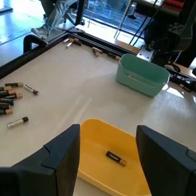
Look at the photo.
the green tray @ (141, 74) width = 14.7 cm
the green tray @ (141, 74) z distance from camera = 62.9 cm
